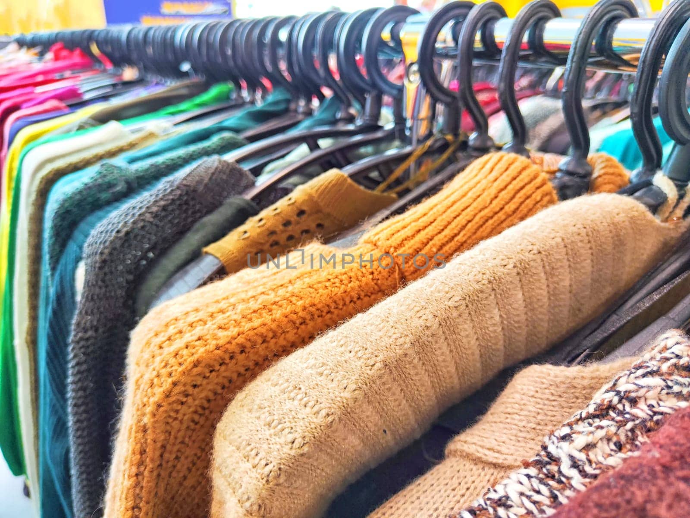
Looking through the camera, the green clothing at (192, 247) is about 0.52 metres away.
The z-distance from the camera to the black plastic hanger at (210, 262) is 0.50 metres.
